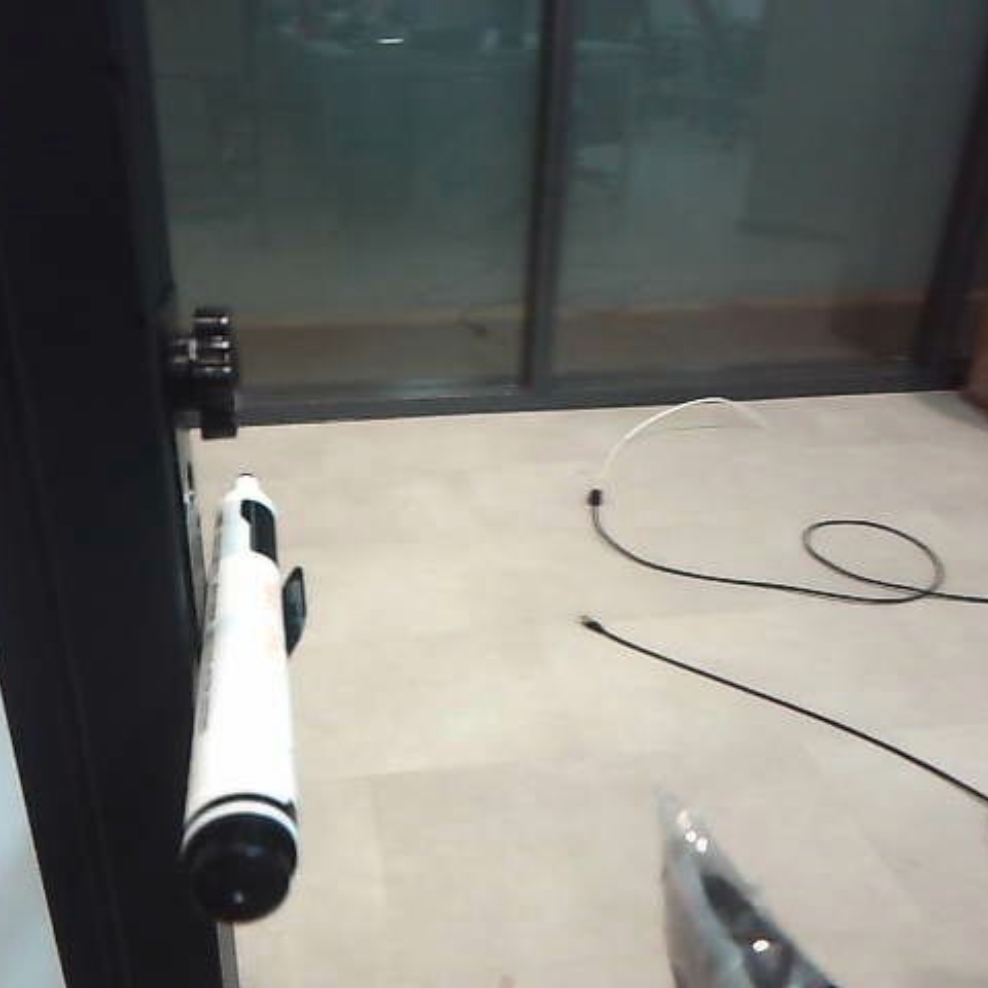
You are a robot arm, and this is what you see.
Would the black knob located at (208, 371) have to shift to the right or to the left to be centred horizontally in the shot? right
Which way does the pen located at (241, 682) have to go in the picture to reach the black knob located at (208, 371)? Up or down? up
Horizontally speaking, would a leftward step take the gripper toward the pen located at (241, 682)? yes
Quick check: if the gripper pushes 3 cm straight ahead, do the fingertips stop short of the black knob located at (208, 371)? yes
